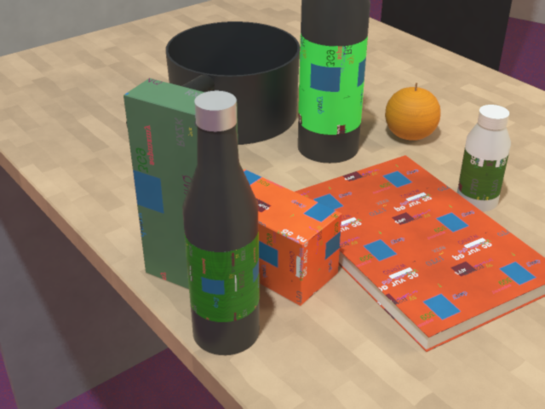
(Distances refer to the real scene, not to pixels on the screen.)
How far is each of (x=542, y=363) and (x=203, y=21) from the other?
83.9 cm

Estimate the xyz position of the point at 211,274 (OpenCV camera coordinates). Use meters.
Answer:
(-0.048, 0.056, 0.595)

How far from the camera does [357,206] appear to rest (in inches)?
31.33

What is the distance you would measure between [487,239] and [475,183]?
0.079 metres

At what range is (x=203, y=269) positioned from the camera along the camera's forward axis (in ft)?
1.952

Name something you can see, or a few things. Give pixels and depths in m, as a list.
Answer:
- pot (241, 55): 1.040 m
- bottle (221, 234): 0.571 m

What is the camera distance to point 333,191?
2.688ft

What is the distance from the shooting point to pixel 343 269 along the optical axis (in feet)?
2.431

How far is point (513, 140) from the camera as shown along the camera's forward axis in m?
0.946

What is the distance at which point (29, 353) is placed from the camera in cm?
146.0

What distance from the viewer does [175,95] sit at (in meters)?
0.620

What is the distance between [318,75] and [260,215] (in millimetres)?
223

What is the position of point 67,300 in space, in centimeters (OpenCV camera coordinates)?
(-40.0, 18.7, 146.0)

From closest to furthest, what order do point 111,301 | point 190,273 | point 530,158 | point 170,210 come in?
point 190,273
point 170,210
point 530,158
point 111,301

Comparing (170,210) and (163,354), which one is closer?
(170,210)

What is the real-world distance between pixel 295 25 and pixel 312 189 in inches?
20.28

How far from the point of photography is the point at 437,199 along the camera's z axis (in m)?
0.807

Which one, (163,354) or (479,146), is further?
(163,354)
